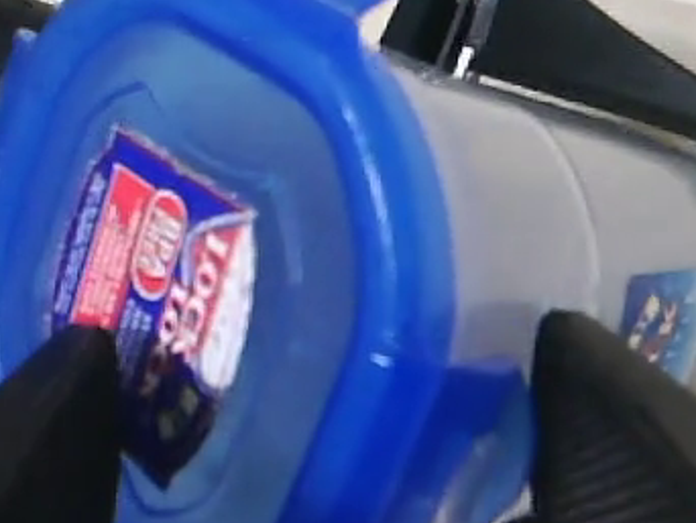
depth at the spot at pixel (505, 19) - 0.193 metres
the spot at pixel (228, 157) depth (from camera) - 0.102 metres
distance the spot at pixel (373, 131) to the spot at pixel (228, 157) - 0.018 metres
the spot at pixel (373, 131) camera distance - 0.092 metres
depth order the spot at pixel (92, 173) vs the spot at pixel (552, 72) - farther - the spot at pixel (552, 72)
